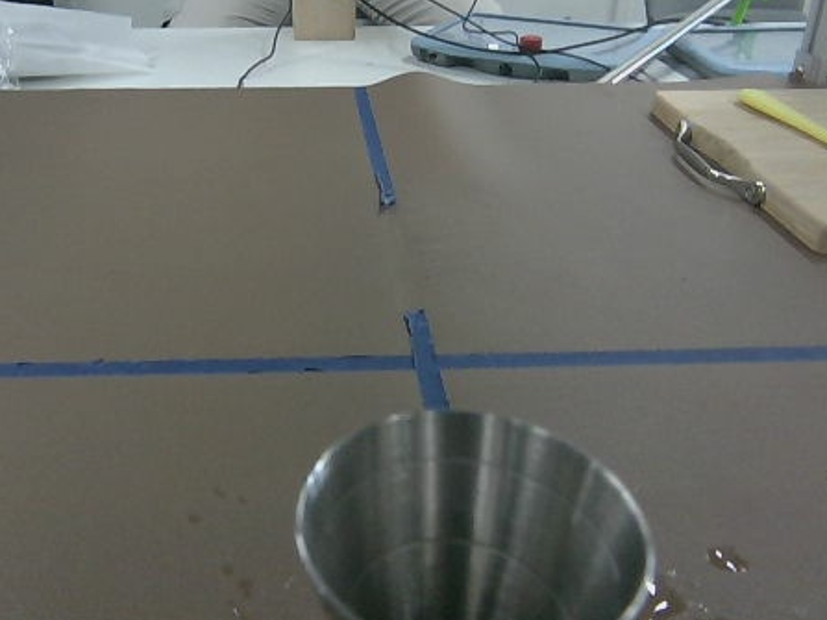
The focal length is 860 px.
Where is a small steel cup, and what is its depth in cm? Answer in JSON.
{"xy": [463, 537], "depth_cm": 14.0}
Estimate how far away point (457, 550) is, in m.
0.140
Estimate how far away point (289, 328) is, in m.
0.378
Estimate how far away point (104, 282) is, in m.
0.416
